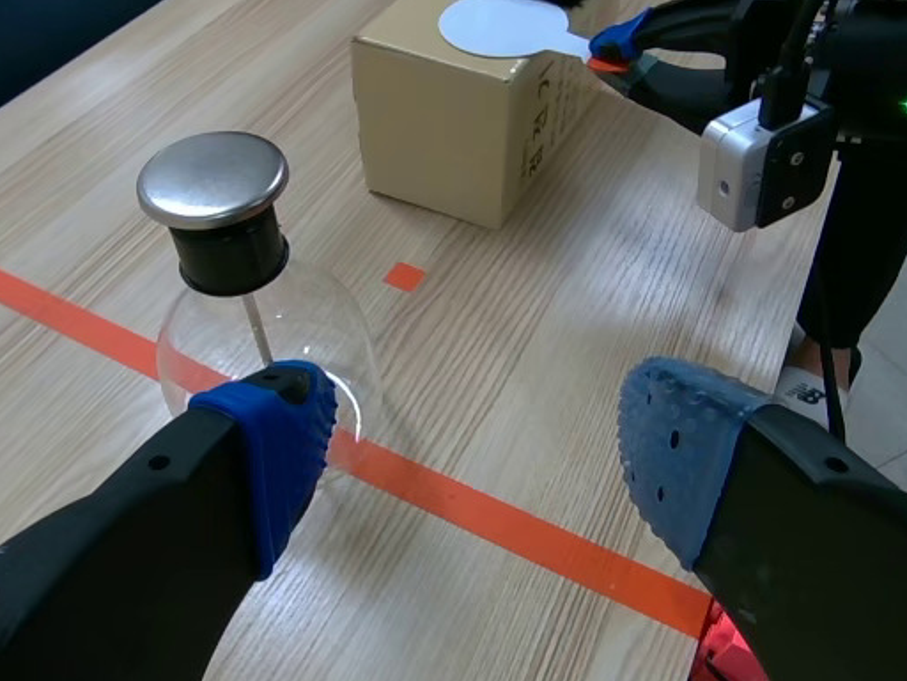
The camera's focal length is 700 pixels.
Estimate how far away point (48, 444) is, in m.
0.348
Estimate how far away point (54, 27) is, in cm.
59.8
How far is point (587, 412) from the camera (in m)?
0.342
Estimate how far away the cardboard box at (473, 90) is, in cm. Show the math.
True size ≈ 12.7 cm
Edge pixels: (397, 2), (539, 167)
Apparent size = √((539 - 397)² + (167 - 2)²) = 218 px
Depth = focal length · true size / apparent size = 700 · 12.7 / 218 = 40.8 cm
